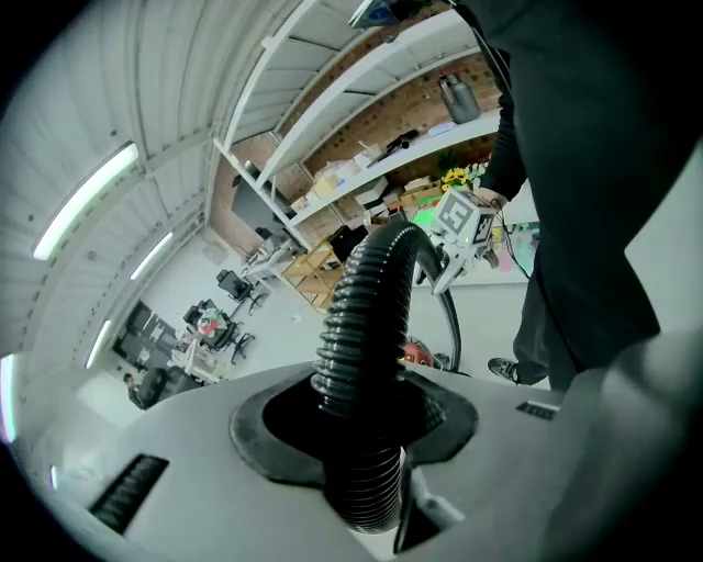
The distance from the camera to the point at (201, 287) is 393 cm.
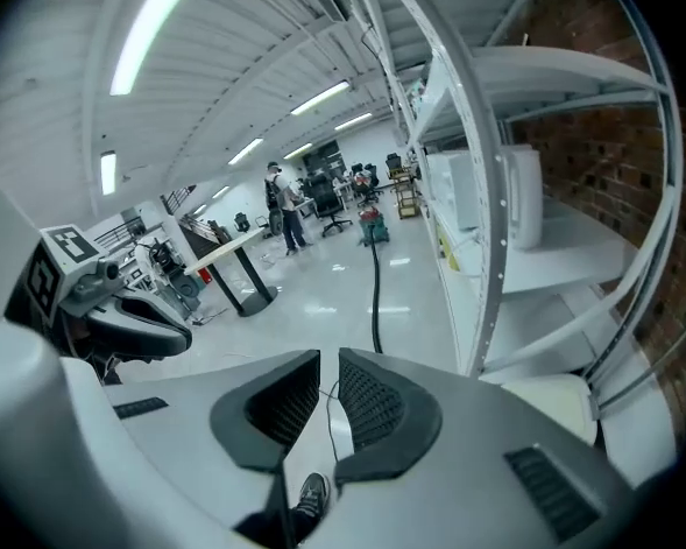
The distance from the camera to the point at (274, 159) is 430 cm.
